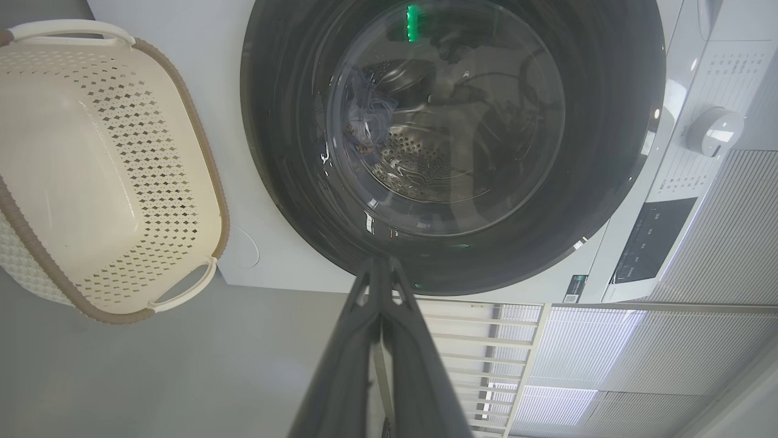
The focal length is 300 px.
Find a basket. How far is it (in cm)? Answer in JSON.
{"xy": [114, 222], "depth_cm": 42.4}
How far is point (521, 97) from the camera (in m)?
0.36
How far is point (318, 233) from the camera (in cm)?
43.3
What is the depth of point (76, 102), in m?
0.37
